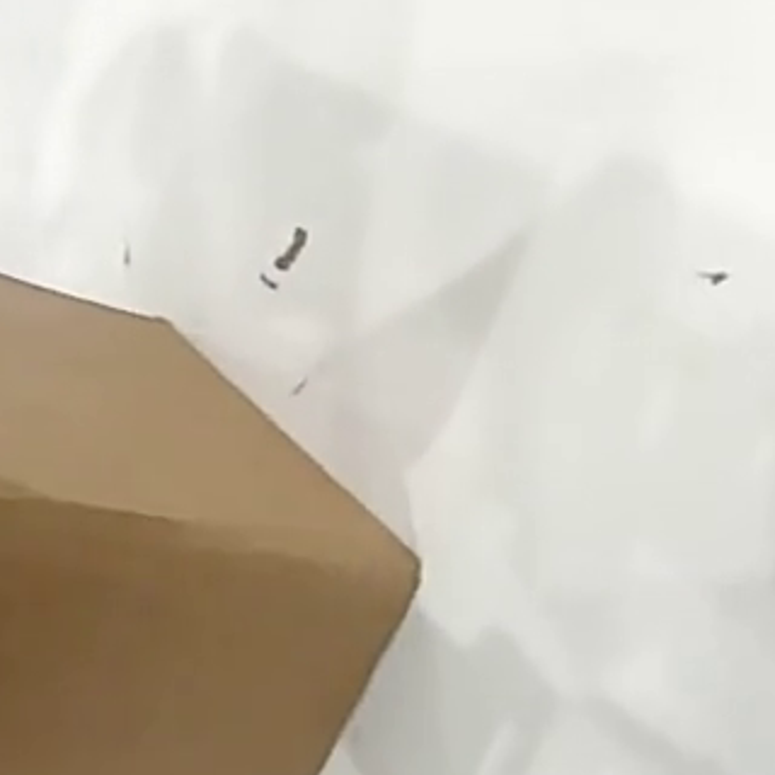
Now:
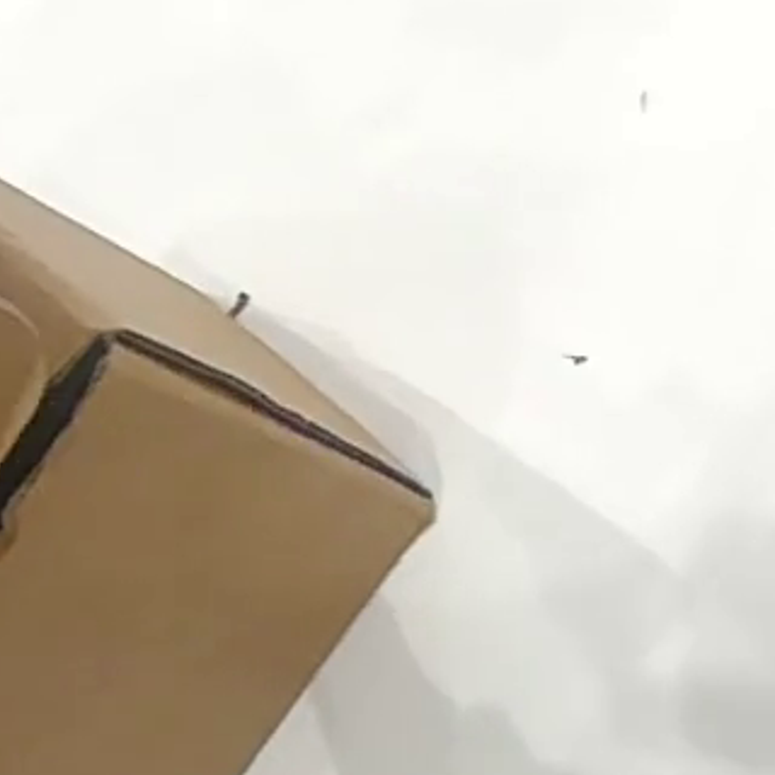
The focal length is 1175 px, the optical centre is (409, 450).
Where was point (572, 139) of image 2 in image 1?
out of view
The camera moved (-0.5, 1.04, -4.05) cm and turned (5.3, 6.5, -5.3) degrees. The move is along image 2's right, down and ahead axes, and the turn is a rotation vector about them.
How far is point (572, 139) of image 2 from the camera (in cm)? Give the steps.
Same point in image 1: out of view, so can't triangulate
Depth ~ 20.9 cm
